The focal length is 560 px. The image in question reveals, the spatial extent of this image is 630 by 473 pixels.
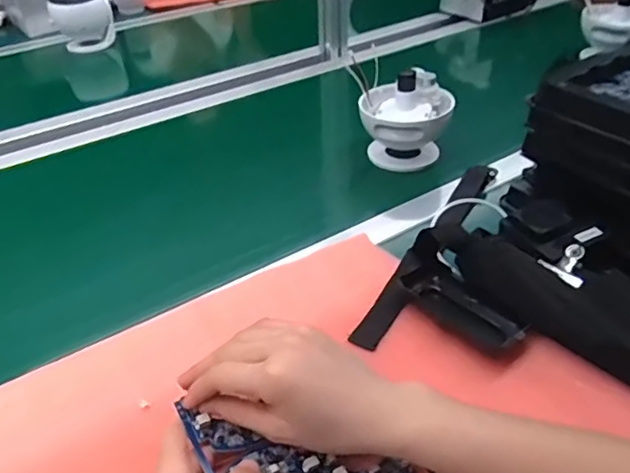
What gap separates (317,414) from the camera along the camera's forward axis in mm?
331

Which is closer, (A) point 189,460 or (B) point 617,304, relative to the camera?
(A) point 189,460

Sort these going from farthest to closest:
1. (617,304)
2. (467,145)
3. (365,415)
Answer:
(467,145) → (617,304) → (365,415)

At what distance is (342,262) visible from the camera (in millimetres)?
557

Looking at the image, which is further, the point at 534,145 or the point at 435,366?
the point at 534,145

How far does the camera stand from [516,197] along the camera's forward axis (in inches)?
24.91

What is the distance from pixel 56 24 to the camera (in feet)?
3.751

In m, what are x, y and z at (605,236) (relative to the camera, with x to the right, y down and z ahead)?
(0.271, 0.000, 0.527)

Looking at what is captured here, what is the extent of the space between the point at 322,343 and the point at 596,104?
356mm

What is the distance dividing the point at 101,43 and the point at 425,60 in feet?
2.599

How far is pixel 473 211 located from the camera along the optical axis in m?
0.596

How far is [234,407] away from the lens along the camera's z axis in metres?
0.358

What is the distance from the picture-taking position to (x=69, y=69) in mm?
1218

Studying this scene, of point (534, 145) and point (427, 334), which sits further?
point (534, 145)

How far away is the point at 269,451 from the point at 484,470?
0.134 m

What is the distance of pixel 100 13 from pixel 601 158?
102.3 centimetres

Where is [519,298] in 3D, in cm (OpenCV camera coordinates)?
(17.0, 5.2, 46.5)

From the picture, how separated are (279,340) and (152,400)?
0.146m

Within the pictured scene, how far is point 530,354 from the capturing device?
0.457m

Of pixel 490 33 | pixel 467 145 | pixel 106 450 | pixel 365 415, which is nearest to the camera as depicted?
pixel 365 415

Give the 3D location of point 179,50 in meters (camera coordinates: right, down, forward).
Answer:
(-0.429, -0.588, 1.751)

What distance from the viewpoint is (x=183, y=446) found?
0.342m

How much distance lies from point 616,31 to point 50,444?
1051 mm
